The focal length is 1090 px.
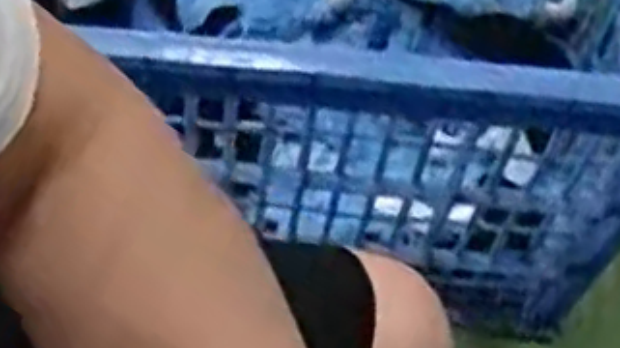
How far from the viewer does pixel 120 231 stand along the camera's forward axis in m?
0.40

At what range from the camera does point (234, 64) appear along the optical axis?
727 mm

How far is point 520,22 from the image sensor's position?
104.6 cm

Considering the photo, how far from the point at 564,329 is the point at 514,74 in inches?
17.87

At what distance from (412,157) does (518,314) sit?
32.2cm

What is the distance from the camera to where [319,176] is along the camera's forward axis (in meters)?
0.89

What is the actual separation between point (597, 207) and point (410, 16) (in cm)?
32.1

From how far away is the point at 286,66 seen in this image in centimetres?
72.9

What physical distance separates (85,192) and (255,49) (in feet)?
1.11

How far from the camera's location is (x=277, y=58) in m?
0.73

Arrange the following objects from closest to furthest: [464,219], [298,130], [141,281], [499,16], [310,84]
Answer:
[141,281] → [310,84] → [298,130] → [464,219] → [499,16]

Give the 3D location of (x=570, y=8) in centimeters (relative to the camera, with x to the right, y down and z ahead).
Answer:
(24.3, -15.4, 102.5)

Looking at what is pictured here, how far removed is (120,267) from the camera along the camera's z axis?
0.40m

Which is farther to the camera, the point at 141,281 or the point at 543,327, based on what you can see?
the point at 543,327

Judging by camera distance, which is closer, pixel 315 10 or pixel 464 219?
pixel 464 219

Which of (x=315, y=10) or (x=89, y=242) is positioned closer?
(x=89, y=242)

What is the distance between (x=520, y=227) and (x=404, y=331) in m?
0.26

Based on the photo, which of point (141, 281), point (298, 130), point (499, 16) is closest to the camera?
point (141, 281)

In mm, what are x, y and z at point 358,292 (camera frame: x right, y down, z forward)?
(29, 72, 665)

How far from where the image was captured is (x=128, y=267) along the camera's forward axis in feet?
1.31

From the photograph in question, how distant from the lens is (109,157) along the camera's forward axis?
0.41 m

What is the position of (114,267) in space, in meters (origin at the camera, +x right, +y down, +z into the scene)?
(-0.072, 0.034, 0.399)

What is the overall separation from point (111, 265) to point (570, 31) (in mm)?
716
